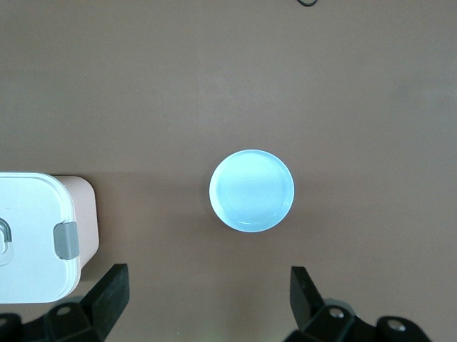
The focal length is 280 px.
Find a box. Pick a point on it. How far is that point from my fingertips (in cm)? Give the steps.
Where the fingertips would meet: at (212, 272), depth ≈ 16.4 cm
Box: at (48, 213), depth ≈ 47.2 cm
Ahead = object depth − fingertip depth = 47.2 − 16.4 = 30.8 cm
Right of the fingertips ≈ -30.3 cm
Down from the fingertips ≈ 1.2 cm
Straight-line distance = √(ahead² + right² + down²) = √(30.8² + (-30.3)² + 1.2²) = 43.2 cm
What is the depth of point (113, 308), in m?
0.130
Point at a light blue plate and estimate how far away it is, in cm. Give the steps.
Pixel: (251, 184)
Opposite edges: (222, 161), (281, 220)
Size in pixels = √((281 − 222)² + (220 − 161)²) = 83 px
Actual size ≈ 18.3 cm
Depth = focal length × actual size ÷ size in pixels = 280 × 18.3 ÷ 83 = 61.7 cm
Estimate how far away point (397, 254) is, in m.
0.632
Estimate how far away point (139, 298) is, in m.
0.657
